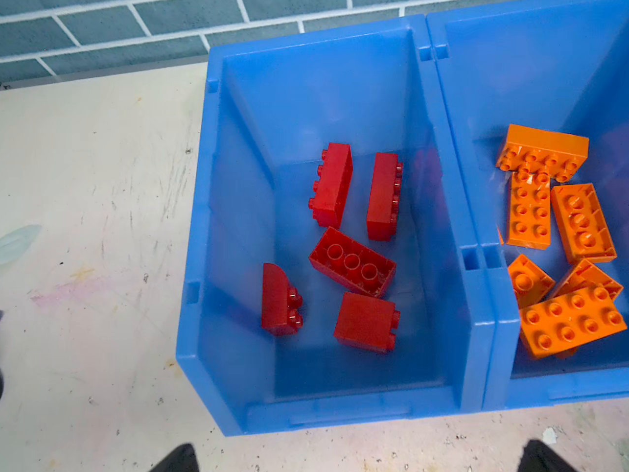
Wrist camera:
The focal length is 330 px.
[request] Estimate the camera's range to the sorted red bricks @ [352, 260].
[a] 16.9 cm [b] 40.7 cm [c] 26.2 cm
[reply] [c] 26.2 cm
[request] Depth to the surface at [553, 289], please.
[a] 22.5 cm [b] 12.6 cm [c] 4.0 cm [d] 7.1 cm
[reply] [a] 22.5 cm
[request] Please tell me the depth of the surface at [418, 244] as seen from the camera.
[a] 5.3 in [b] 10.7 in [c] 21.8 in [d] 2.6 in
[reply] [b] 10.7 in
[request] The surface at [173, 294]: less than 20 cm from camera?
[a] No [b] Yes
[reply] [a] No
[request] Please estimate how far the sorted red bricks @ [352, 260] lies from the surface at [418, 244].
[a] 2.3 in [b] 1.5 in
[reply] [a] 2.3 in
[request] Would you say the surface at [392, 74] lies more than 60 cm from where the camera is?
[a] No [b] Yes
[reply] [a] No
